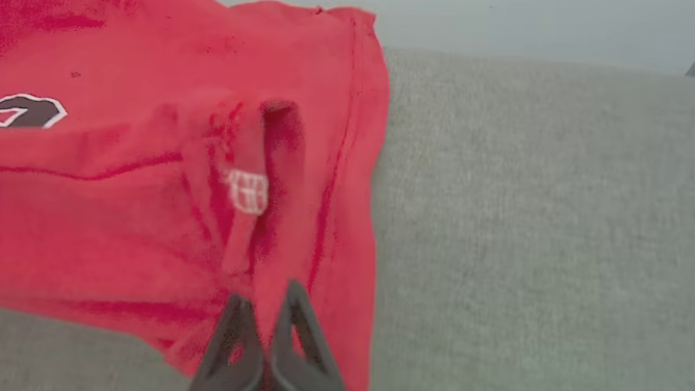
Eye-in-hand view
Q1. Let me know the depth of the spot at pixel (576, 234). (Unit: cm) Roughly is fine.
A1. 23 cm

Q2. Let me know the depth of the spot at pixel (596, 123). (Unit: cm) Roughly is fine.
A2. 27 cm

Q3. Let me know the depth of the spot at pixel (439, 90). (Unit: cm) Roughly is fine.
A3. 28 cm

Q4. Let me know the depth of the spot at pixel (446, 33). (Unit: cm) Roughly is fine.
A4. 44 cm

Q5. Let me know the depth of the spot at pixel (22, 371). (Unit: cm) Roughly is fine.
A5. 17 cm

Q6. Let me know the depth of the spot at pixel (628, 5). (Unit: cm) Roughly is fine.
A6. 42 cm

